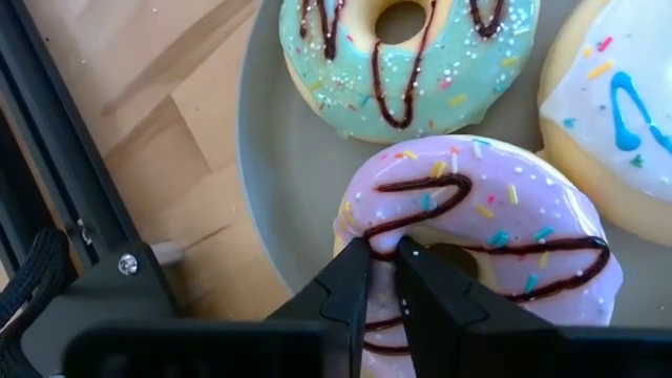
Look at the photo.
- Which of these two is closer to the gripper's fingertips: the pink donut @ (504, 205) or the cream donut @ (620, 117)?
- The pink donut
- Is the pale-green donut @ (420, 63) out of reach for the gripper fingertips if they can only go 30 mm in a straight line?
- Yep
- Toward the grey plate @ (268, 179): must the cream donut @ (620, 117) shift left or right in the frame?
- Left
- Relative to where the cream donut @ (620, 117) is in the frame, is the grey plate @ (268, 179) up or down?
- Down
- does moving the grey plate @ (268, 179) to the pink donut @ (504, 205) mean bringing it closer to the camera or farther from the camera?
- Closer
